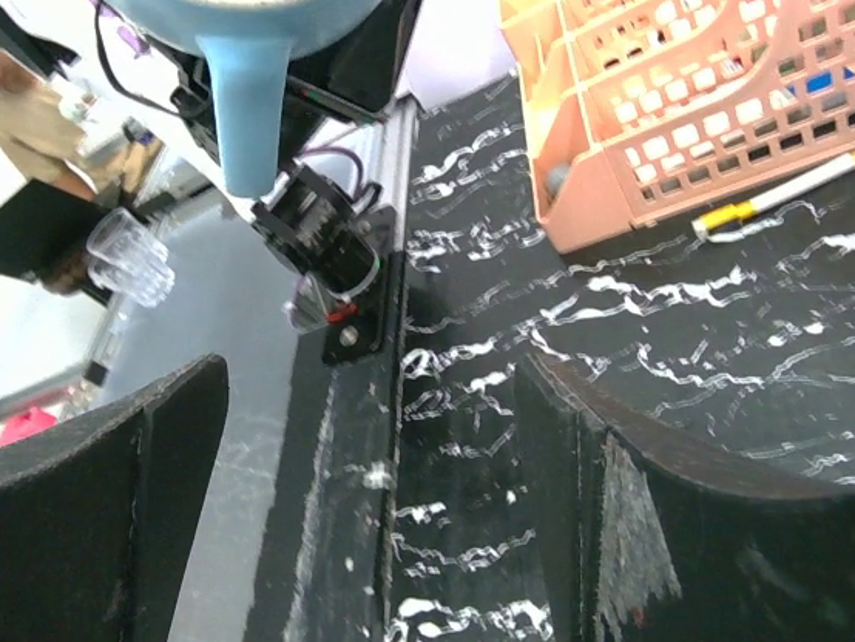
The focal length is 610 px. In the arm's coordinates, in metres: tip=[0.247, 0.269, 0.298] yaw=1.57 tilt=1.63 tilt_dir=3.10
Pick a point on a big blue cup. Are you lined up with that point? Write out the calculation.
Big blue cup: pixel (246, 42)
Going straight down, the gripper lands at: (655, 630)
Gap right in the picture ≈ 0.024 m, after correcting for the viewing angle (in raw pixels, the point is left of the landing spot)
Gap up in the picture ≈ 0.009 m
Picture right, in the arm's axes = (cos(yaw), sin(yaw)) = (cos(1.57), sin(1.57)) = (0.001, 1.000)
Picture up, in the arm's axes = (-sin(yaw), cos(yaw)) = (-1.000, 0.001)
Move = gap right * picture right + gap up * picture up = 0.024 * (0.001, 1.000) + 0.009 * (-1.000, 0.001) = (-0.009, 0.024) m
Goal = tip + move = (0.247, 0.269) + (-0.009, 0.024) = (0.238, 0.293) m
Length of the move = sqrt((-0.009)^2 + 0.024^2) = 0.026 m
Lined up (within 0.02 m)? 0.026 >= 0.02, so no
